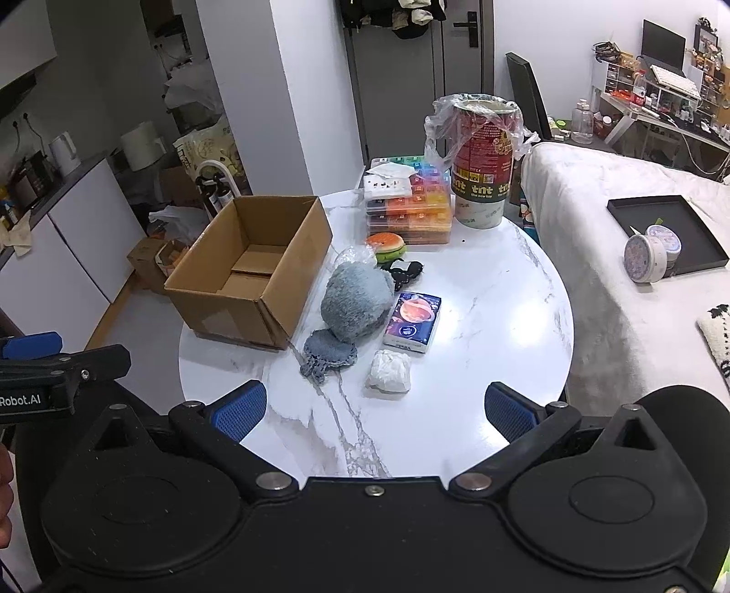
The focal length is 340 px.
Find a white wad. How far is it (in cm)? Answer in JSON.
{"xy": [390, 370], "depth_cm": 35.3}
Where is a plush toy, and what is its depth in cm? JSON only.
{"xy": [356, 300], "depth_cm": 36.7}
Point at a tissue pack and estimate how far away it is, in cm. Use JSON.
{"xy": [413, 321], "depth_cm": 39.9}
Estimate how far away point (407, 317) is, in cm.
40.4
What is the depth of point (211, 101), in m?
1.098
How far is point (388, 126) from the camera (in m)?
1.854
